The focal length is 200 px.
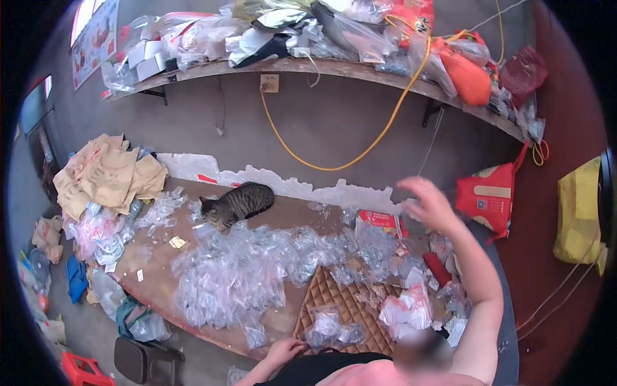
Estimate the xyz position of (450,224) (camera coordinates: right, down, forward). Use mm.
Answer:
(274, 53, 319)

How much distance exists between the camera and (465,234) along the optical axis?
30.0 cm

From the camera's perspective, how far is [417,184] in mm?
381

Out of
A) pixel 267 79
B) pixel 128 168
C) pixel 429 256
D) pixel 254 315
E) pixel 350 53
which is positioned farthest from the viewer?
pixel 128 168

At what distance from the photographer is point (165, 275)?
713 millimetres

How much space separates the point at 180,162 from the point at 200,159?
0.208m

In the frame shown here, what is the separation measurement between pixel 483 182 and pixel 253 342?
3.707ft

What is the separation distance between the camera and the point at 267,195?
1.079m

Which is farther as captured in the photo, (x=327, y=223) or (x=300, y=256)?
(x=327, y=223)

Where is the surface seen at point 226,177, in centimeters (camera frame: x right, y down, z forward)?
(-54.8, -13.0, 117.9)

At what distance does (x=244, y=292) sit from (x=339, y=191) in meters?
0.725

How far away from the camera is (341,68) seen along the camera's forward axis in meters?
0.453

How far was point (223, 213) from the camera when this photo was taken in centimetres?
94.1

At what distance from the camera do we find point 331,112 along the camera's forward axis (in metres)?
0.796

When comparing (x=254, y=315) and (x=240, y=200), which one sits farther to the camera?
(x=240, y=200)

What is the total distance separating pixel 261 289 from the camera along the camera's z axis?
27.39 inches

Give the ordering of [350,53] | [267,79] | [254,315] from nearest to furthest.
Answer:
[350,53]
[254,315]
[267,79]

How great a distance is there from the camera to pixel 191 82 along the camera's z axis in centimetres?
77.9

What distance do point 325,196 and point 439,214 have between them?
833 mm

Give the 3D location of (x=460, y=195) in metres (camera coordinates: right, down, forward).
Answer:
(0.677, -0.011, 0.717)

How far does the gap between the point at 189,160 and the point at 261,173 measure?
553 mm

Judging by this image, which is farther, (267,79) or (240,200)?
(240,200)

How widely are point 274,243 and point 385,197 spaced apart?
643mm
